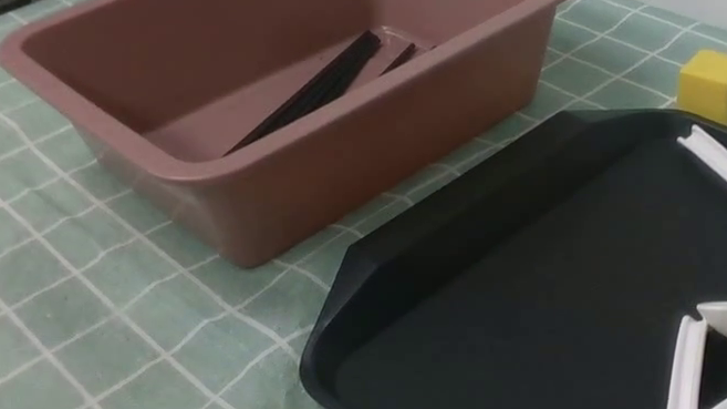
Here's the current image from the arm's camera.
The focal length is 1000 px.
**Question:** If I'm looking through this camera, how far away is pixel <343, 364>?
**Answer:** 19.2 in.

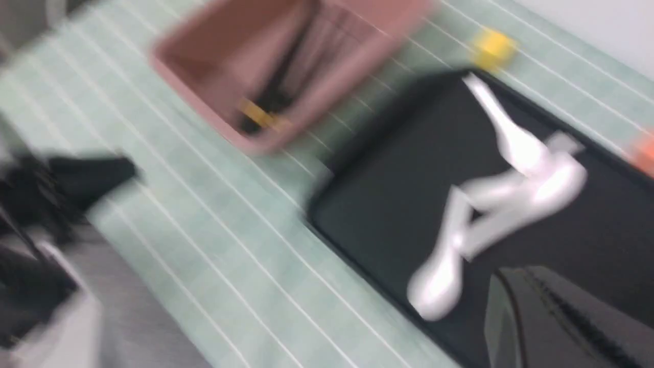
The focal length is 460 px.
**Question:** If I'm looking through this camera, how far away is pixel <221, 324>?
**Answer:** 20.5 in.

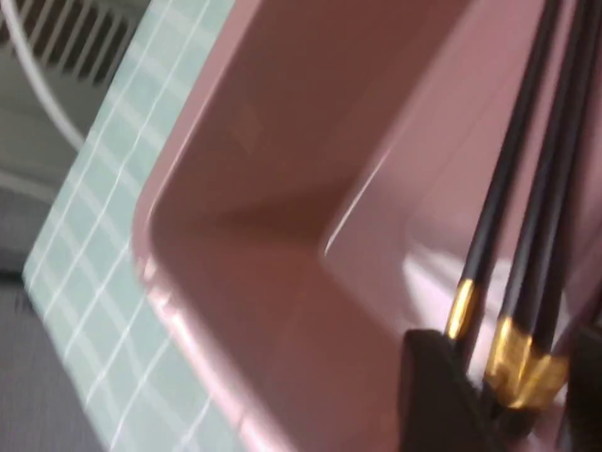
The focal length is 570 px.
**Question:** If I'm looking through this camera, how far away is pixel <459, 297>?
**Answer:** 8.0 in.

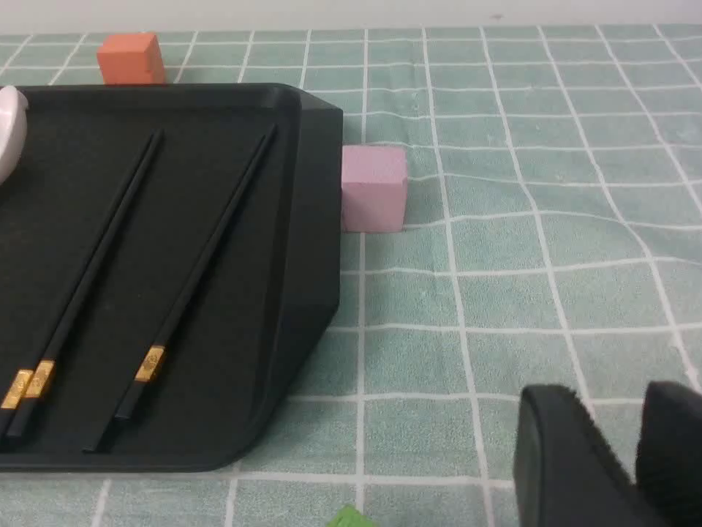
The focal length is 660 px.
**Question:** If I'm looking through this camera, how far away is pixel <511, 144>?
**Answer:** 17.6 in.

